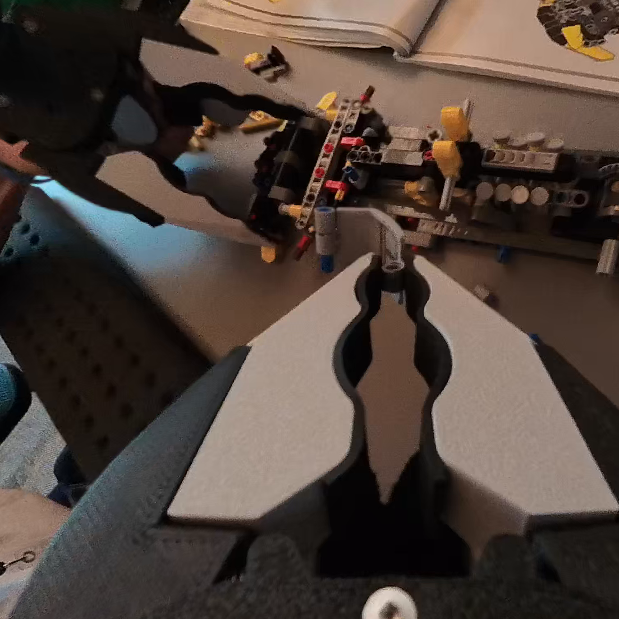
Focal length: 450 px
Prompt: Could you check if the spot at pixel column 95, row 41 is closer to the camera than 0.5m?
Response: yes

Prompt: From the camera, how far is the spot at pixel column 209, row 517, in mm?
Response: 68

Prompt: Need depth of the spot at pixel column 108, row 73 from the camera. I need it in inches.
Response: 10.5

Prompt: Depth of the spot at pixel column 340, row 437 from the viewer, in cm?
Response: 7.6

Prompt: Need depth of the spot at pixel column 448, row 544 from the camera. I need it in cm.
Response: 19.5

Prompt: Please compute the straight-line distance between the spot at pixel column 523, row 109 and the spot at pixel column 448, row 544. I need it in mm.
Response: 230

